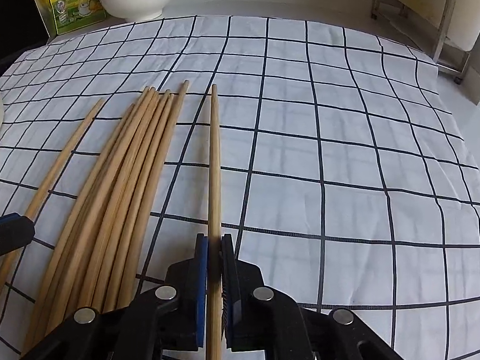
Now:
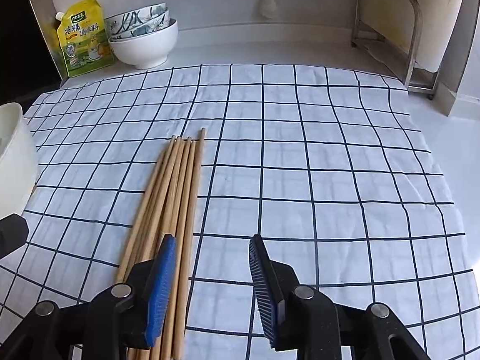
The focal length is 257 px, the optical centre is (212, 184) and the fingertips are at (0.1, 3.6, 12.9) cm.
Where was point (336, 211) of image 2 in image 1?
[353, 199]
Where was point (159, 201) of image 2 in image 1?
[113, 166]
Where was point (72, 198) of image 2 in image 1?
[25, 161]
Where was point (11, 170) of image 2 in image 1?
out of view
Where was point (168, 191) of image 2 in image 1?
[126, 154]
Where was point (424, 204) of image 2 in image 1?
[459, 202]
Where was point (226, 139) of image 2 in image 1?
[213, 94]
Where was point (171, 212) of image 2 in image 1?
[126, 181]
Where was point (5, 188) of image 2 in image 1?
out of view
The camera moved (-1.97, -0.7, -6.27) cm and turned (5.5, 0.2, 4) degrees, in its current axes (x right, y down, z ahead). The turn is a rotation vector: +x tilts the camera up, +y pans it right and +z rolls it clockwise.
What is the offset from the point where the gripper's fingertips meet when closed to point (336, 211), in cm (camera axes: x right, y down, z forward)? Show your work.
Same point in image 1: (353, 199)
Lens distortion: large, but it mostly cancels out here
Corrected for the turn = (353, 199) rotated by (-5.5, -0.2, -4) degrees = (355, 214)
Shift in x = 355 − 336 = 19 px
Pixels from centre = 355 − 212 = 143 px
Depth = (focal length × move right − pixels from centre × move ahead) / shift = (257 × (-1.97) − 143 × (-6.27)) / 19 = (-506.29 − (-896.61)) / 19 = 390.32 / 19 = 20.5 cm
Right of the camera ≈ 10.8 cm
Down from the camera ≈ 2.3 cm
Offset = (right, down, depth) − fingertips = (10.8, 2.3, 20.5) − (0.1, 3.6, 12.9) = (10.7, -1.3, 7.6) cm
Would closing now pinch that exact spot? no
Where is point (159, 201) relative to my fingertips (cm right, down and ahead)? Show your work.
Same point in image 1: (113, 166)
Lens distortion: too large to triangulate
Depth ≈ 22.0 cm
Right of the camera = (x − centre x) × depth / focal length = (159 − 212) × 22.0 / 257 = -4.5 cm
Down from the camera = (y − centre y) × depth / focal length = (201 − 184) × 22.0 / 257 = 1.5 cm
Offset = (right, down, depth) − fingertips = (-4.5, 1.5, 22.0) − (0.1, 3.6, 12.9) = (-4.6, -2.1, 9.1) cm
Would closing now pinch that exact spot? no
